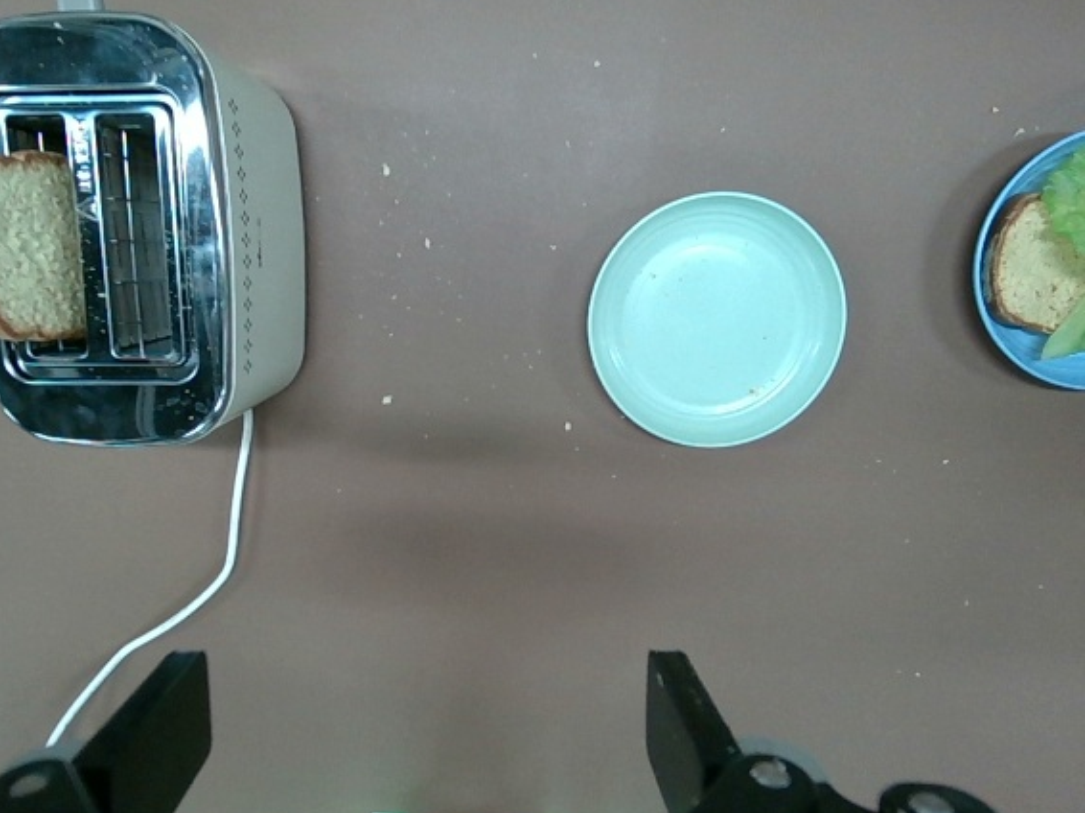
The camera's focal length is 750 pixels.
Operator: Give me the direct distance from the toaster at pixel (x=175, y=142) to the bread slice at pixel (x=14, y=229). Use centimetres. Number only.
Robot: 9.9
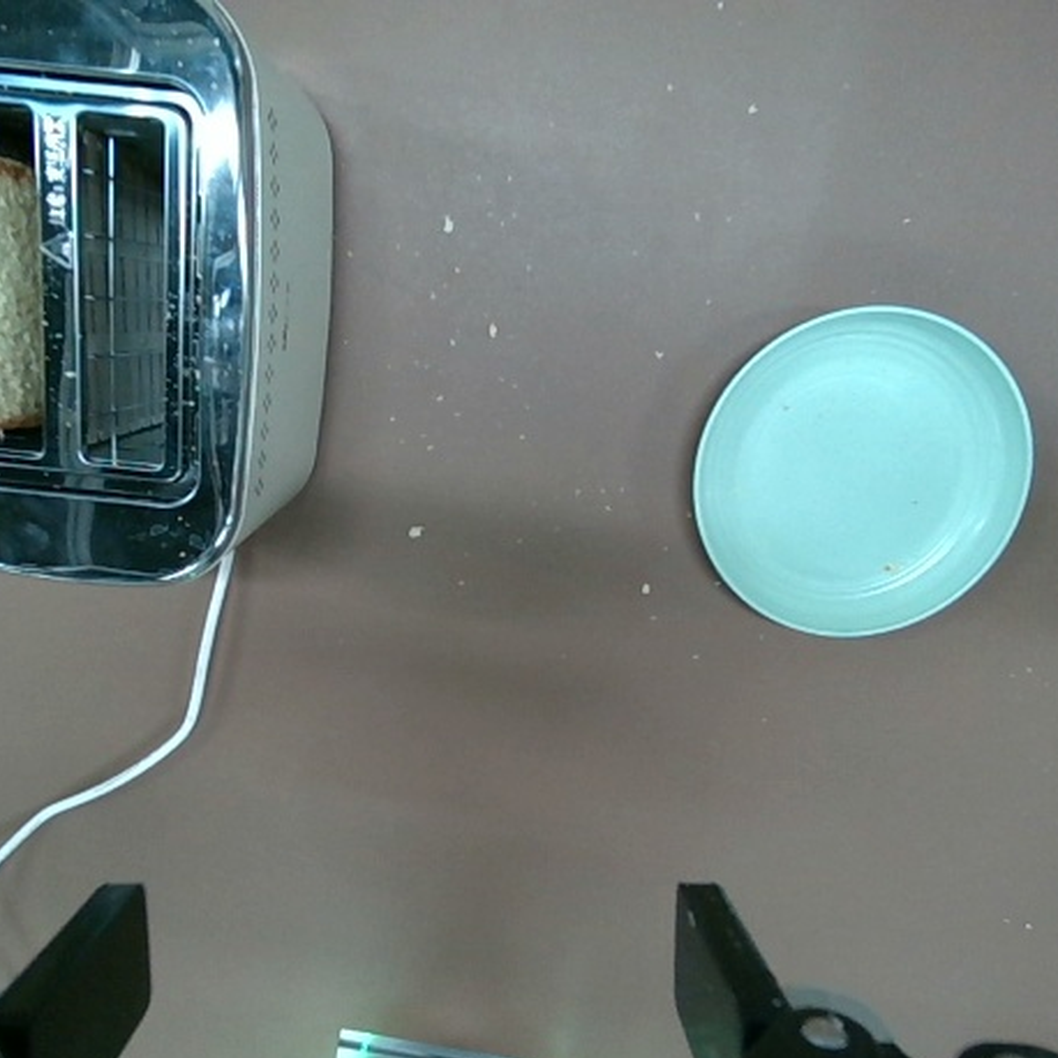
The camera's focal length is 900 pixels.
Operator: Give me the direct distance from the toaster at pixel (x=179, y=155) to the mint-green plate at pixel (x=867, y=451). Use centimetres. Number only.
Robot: 41.5
